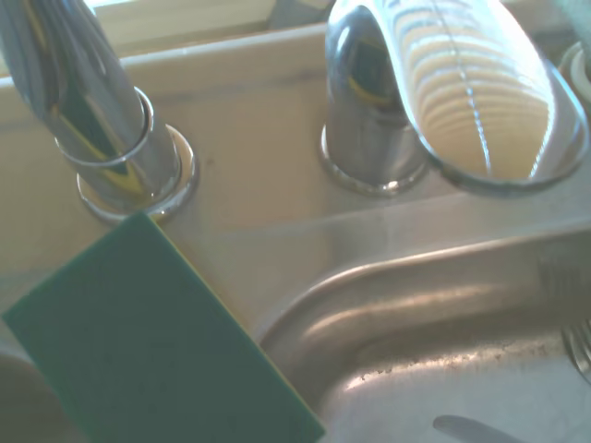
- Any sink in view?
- Yes
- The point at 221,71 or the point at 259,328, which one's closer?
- I'd say the point at 259,328.
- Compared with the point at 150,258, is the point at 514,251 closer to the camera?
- No
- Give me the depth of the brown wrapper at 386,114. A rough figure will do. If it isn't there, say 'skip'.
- skip
